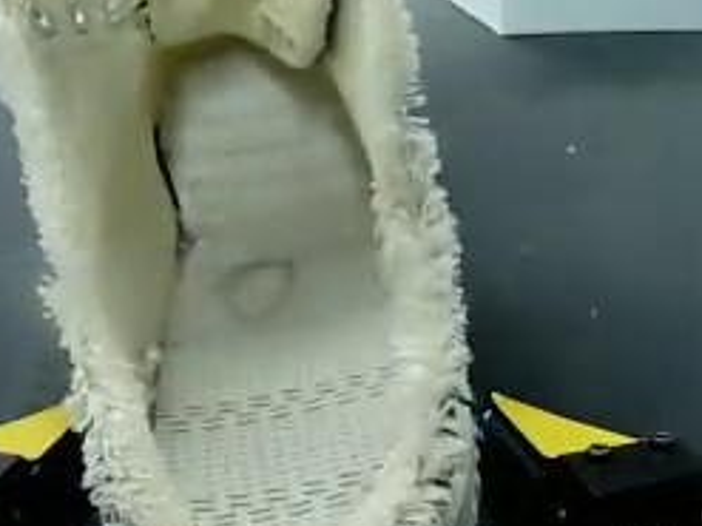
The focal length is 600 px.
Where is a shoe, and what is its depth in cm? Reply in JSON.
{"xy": [251, 291], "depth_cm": 15.7}
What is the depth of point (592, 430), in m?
0.091
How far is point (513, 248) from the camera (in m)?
0.185
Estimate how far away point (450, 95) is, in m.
0.279
